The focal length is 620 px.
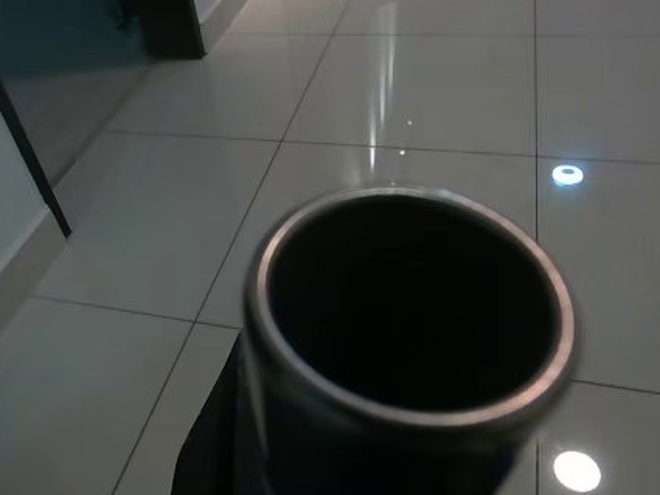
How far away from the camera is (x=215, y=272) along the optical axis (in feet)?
3.413

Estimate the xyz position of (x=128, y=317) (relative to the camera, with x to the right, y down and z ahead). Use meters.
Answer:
(-0.333, 0.115, 0.978)

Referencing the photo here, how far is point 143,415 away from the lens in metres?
0.855

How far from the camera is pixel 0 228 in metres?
0.953

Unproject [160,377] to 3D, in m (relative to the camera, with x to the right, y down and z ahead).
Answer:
(-0.255, 0.196, 0.897)

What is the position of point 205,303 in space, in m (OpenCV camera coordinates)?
(-0.206, 0.092, 0.992)

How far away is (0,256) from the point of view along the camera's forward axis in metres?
0.961

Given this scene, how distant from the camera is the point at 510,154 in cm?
121.1

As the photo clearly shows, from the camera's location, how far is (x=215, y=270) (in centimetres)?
104.0

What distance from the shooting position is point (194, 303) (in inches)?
39.09

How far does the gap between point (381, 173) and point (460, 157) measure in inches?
6.18

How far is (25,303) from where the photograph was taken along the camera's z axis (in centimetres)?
100.9

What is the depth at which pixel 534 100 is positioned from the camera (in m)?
1.330
